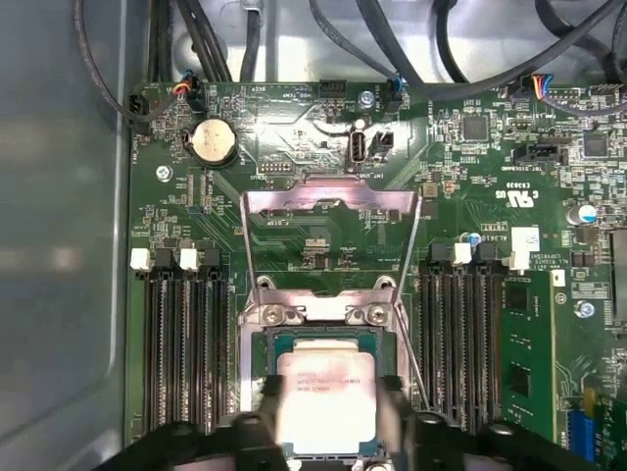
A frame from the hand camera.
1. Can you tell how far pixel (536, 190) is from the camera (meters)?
0.182
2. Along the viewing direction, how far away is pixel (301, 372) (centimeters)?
15.9
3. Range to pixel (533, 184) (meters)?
0.182
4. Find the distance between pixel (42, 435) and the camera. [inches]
4.9
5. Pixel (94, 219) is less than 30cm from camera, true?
Yes.
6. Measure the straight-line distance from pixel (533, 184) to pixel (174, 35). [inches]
7.6
